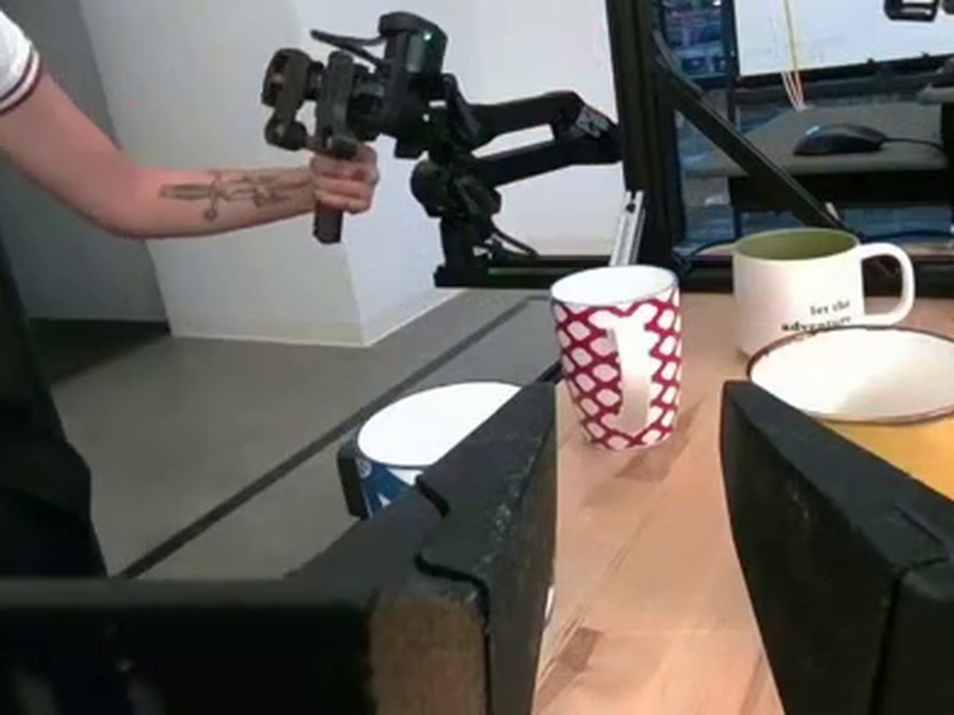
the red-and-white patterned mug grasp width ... 74 mm
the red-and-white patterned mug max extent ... 122 mm
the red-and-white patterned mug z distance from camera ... 478 mm
